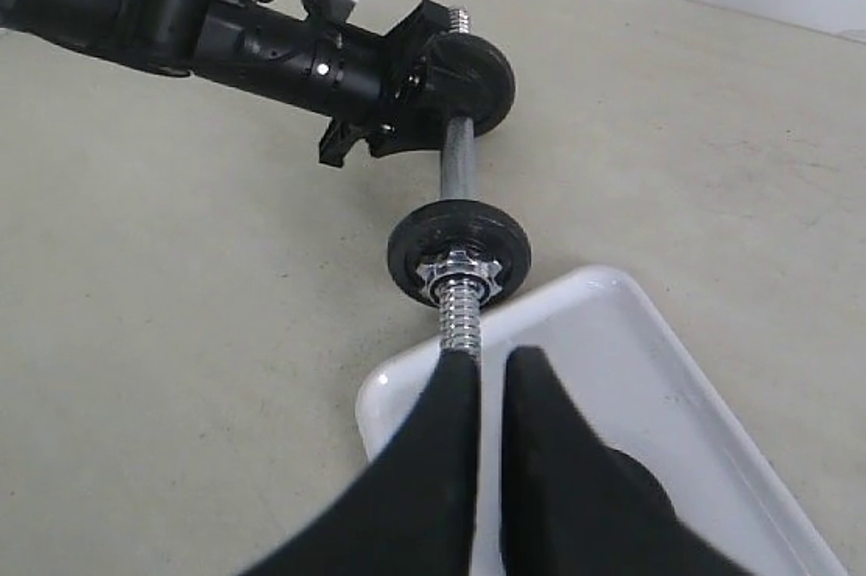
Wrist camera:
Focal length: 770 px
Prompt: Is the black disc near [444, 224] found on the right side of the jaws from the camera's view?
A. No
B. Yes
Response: A

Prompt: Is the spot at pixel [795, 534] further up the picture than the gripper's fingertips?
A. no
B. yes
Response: A

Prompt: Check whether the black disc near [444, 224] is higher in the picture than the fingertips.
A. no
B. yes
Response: B

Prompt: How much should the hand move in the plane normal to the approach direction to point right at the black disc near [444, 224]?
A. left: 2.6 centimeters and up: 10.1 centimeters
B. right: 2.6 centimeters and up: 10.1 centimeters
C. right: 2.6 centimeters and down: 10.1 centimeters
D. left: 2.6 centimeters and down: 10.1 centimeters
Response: D

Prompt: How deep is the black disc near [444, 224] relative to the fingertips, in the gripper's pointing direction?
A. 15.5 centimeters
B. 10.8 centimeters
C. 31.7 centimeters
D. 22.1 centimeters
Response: C

